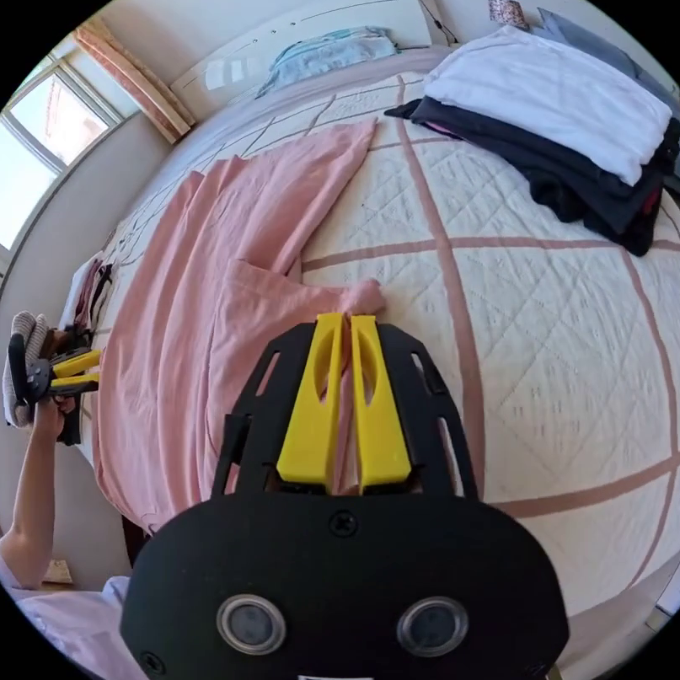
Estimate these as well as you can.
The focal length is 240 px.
Which is nearest the camera out of pixel [433, 288] and pixel [417, 536]?
Answer:
The nearer one is pixel [417, 536].
How far from the camera would you say pixel [536, 345] is?
Answer:
13.8 cm or so.
How far from the camera would you say pixel [372, 174] is?
Answer:
Looks like 26.0 cm.
Pixel [473, 323] vs pixel [474, 183], which is nearer the lens?
Answer:
Pixel [473, 323] sits closer.
What's the distance between pixel [372, 174] and pixel [473, 323]?
Answer:
About 23.2 cm apart.
depth of pixel [471, 316]
Answer:
Roughly 16.5 cm.
